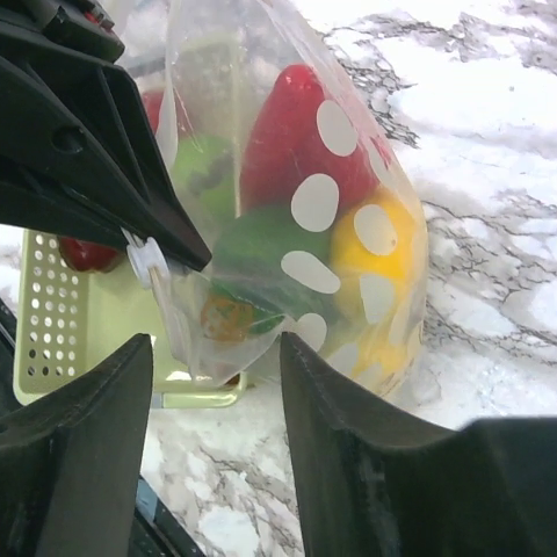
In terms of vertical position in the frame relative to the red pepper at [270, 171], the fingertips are further down.
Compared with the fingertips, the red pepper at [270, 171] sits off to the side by 0.9 inches to the right.
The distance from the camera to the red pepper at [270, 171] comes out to 7.5 inches.
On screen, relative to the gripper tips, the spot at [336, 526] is lower.
